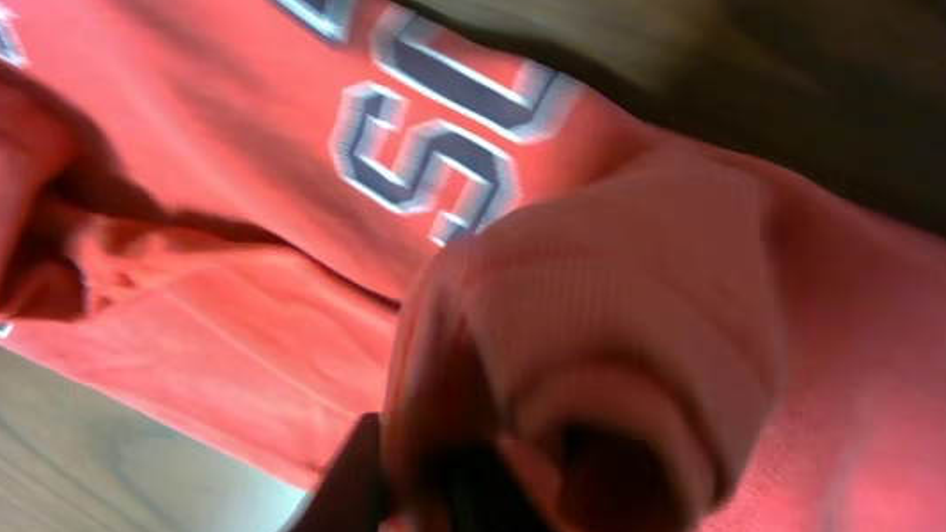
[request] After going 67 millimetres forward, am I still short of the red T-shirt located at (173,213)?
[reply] yes
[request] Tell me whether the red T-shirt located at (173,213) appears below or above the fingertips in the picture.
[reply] above
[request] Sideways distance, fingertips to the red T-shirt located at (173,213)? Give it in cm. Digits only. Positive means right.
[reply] -7.6
